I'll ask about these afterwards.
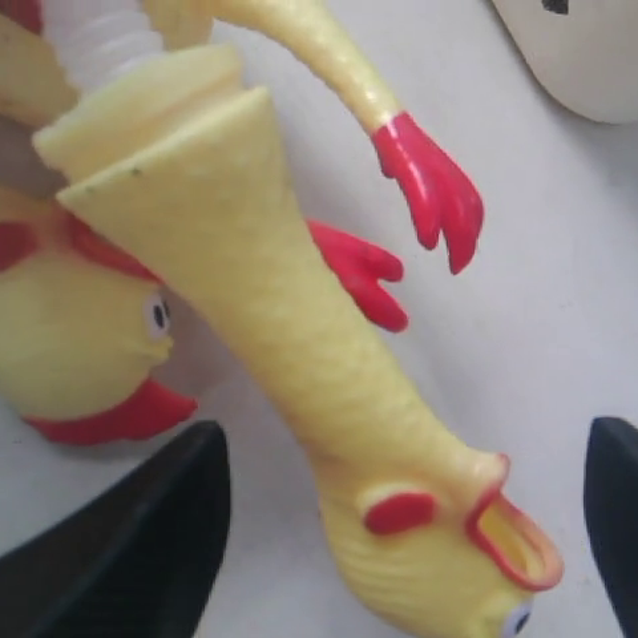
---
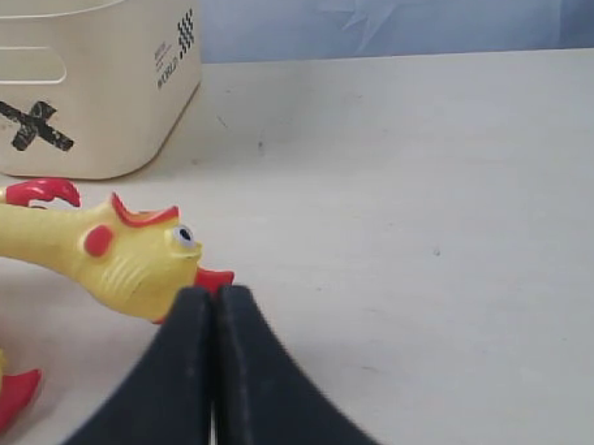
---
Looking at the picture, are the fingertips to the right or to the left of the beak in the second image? right
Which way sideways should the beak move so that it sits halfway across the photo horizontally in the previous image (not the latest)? left
